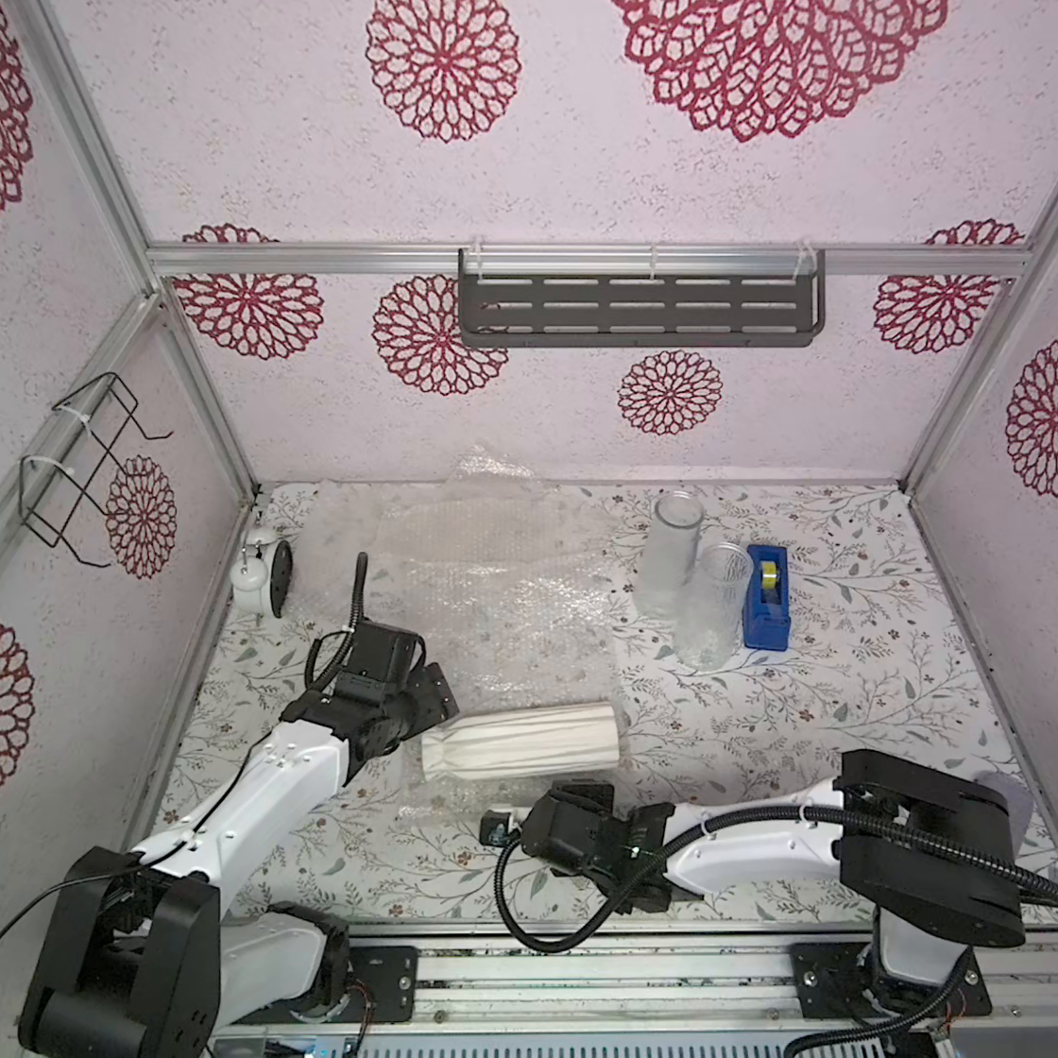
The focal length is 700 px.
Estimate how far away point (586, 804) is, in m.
0.78
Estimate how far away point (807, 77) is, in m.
0.80
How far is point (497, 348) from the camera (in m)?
1.08
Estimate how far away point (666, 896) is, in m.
0.61
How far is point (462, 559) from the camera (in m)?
1.09
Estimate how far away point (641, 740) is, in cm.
94.0
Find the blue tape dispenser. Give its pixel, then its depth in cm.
(766, 621), 98.1 cm
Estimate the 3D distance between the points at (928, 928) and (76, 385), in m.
0.99
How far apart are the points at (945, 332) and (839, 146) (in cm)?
36.1
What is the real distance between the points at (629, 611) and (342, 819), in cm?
49.1
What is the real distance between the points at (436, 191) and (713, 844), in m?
0.81
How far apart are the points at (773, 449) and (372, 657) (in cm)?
84.6
